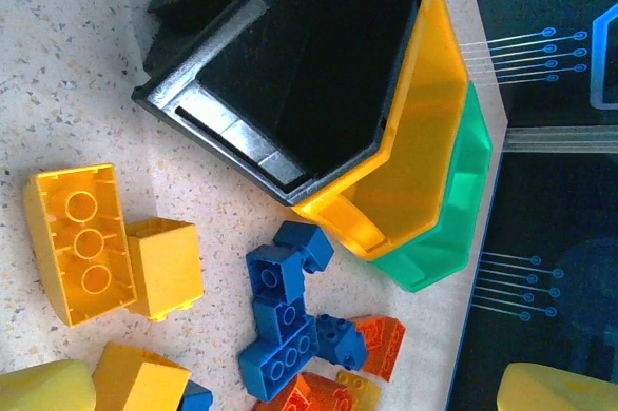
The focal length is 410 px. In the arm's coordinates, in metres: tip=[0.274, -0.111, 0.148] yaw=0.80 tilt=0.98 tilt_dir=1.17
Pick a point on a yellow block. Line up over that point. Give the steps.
Yellow block: at (74, 213)
Going straight down, the gripper lands at: (54, 286)
Error right in the image ≈ 0.010 m
Error up in the image ≈ 0.029 m
Image right, in the arm's axes = (cos(yaw), sin(yaw)) = (cos(0.80), sin(0.80)) = (0.697, 0.717)
Image up, in the arm's axes = (-sin(yaw), cos(yaw)) = (-0.717, 0.697)
Move = error right × image right + error up × image up = 0.010 × (0.697, 0.717) + 0.029 × (-0.717, 0.697) = (-0.014, 0.027) m
Target = tip + move = (0.274, -0.111) + (-0.014, 0.027) = (0.260, -0.084) m
Distance to move = √((-0.014)² + 0.027²) = 0.030 m
Lined up to begin with (within 0.02 m)? 0.030 ≥ 0.02, so no
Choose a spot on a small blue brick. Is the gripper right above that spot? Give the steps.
Small blue brick: at (269, 366)
Going straight down, the gripper lands at: (54, 286)
Error right in the image ≈ 0.128 m
Error up in the image ≈ -0.087 m
Image right, in the arm's axes = (cos(yaw), sin(yaw)) = (cos(0.80), sin(0.80)) = (0.697, 0.717)
Image up, in the arm's axes = (-sin(yaw), cos(yaw)) = (-0.717, 0.697)
Move = error right × image right + error up × image up = 0.128 × (0.697, 0.717) + (-0.087) × (-0.717, 0.697) = (0.152, 0.031) m
Target = tip + move = (0.274, -0.111) + (0.152, 0.031) = (0.426, -0.080) m
Distance to move = √(0.152² + 0.031²) = 0.155 m
Lined up (within 0.02 m)? 0.155 ≥ 0.02, so no
